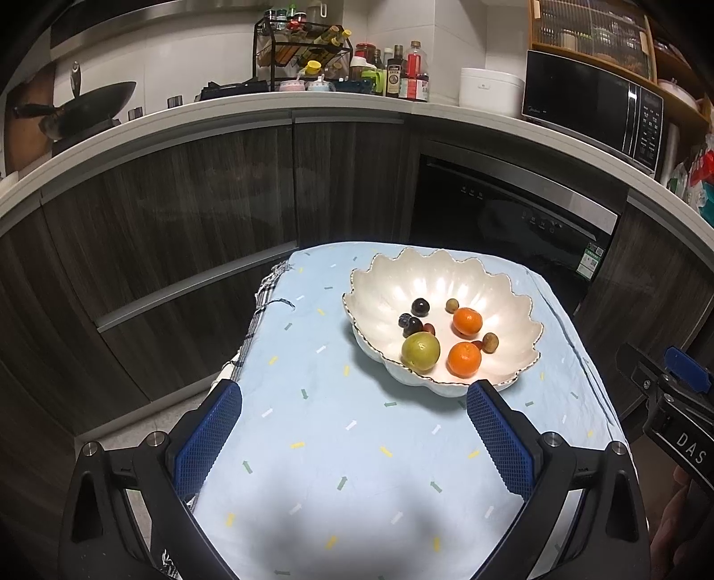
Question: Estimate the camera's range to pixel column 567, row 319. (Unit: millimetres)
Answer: 410 millimetres.

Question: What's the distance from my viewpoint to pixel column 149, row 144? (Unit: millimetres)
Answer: 342 millimetres.

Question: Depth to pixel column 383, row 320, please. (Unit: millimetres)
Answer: 403 millimetres.

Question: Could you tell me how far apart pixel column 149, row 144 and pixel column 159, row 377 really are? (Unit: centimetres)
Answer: 60.9 centimetres.

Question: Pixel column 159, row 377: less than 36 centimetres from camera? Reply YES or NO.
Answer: NO.

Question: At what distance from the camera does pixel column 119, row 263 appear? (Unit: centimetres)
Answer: 42.3 centimetres.

